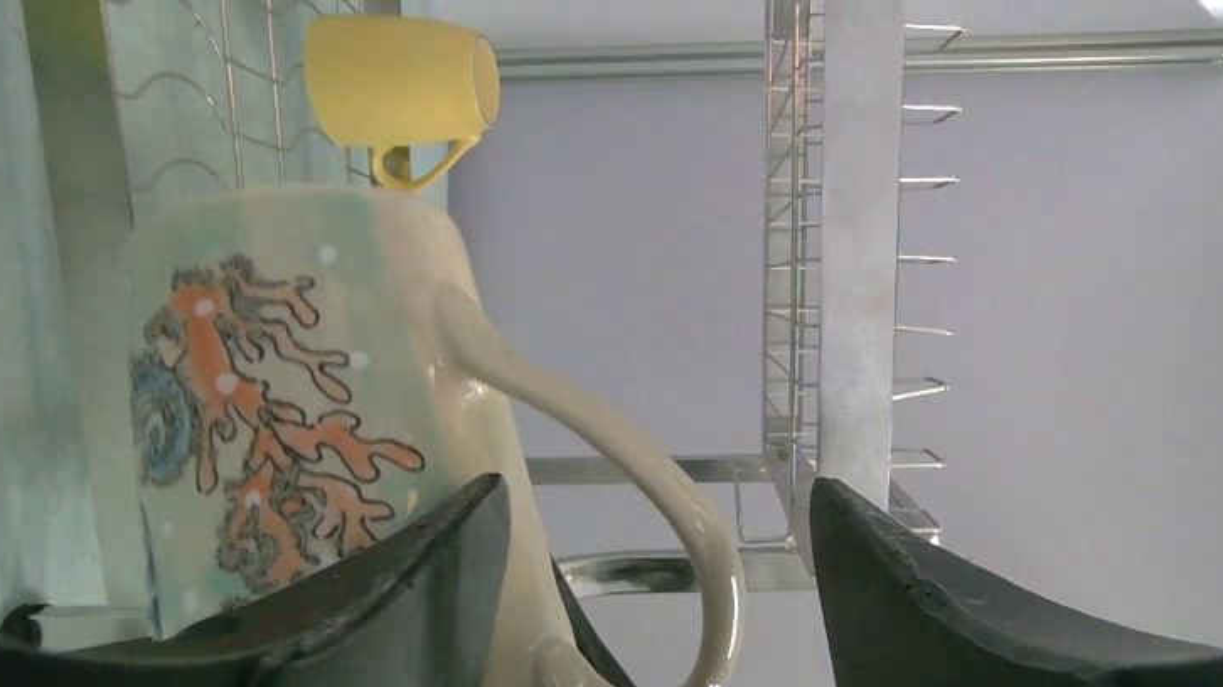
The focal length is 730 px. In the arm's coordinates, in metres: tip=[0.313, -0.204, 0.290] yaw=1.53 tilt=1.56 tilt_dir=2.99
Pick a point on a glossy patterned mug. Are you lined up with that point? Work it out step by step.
Glossy patterned mug: at (324, 362)
Spot straight below the gripper: (660, 492)
Error right in the image ≈ -0.030 m
Error up in the image ≈ 0.015 m
Image right, in the arm's axes = (cos(yaw), sin(yaw)) = (cos(1.53), sin(1.53)) = (0.041, 0.999)
Image up, in the arm's axes = (-sin(yaw), cos(yaw)) = (-0.999, 0.041)
Move = error right * image right + error up * image up = -0.030 * (0.041, 0.999) + 0.015 * (-0.999, 0.041) = (-0.016, -0.029) m
Target = tip + move = (0.313, -0.204) + (-0.016, -0.029) = (0.297, -0.233) m
Distance to move = sqrt((-0.016)^2 + (-0.029)^2) = 0.033 m
Lined up (within 0.02 m)? 0.033 >= 0.02, so no
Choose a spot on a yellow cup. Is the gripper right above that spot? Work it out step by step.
Yellow cup: at (403, 74)
Spot straight below the gripper: (660, 492)
Error right in the image ≈ 0.116 m (as if seen from straight overhead; perspective puts the point's pixel left of the landing spot)
Error up in the image ≈ 0.351 m
Image right, in the arm's axes = (cos(yaw), sin(yaw)) = (cos(1.53), sin(1.53)) = (0.041, 0.999)
Image up, in the arm's axes = (-sin(yaw), cos(yaw)) = (-0.999, 0.041)
Move = error right * image right + error up * image up = 0.116 * (0.041, 0.999) + 0.351 * (-0.999, 0.041) = (-0.346, 0.130) m
Target = tip + move = (0.313, -0.204) + (-0.346, 0.130) = (-0.033, -0.074) m
Distance to move = sqrt((-0.346)^2 + 0.130^2) = 0.370 m
Lined up (within 0.02 m)? 0.370 >= 0.02, so no
